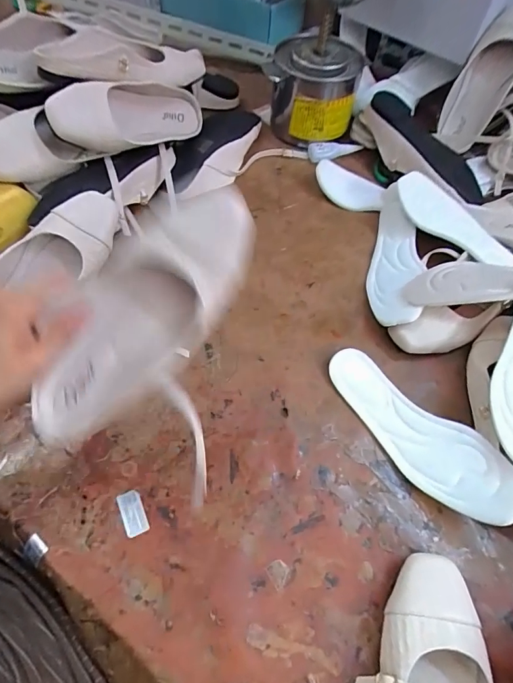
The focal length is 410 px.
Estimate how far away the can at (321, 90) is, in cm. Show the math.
Opposite edges: (305, 33), (305, 147)
Actual size across the view: about 18.3 cm
Size in pixels = 147 - 33 = 114 px
Distance from the camera = focal length * actual size / size in pixels = 410 * 18.3 / 114 = 65.8 cm
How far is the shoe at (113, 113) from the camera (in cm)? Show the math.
Opposite edges: (47, 117), (202, 117)
Actual size across the view: about 20.8 cm
Size in pixels = 202 - 47 = 155 px
Distance from the camera = focal length * actual size / size in pixels = 410 * 20.8 / 155 = 55.0 cm
